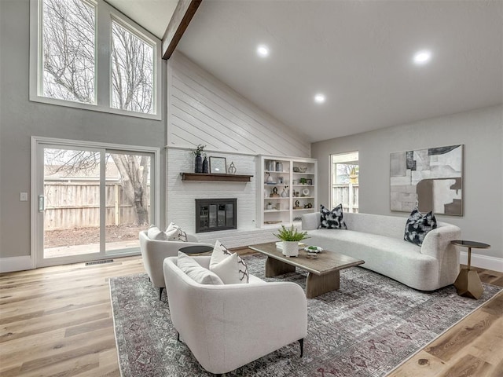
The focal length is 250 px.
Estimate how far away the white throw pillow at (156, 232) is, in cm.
305.1
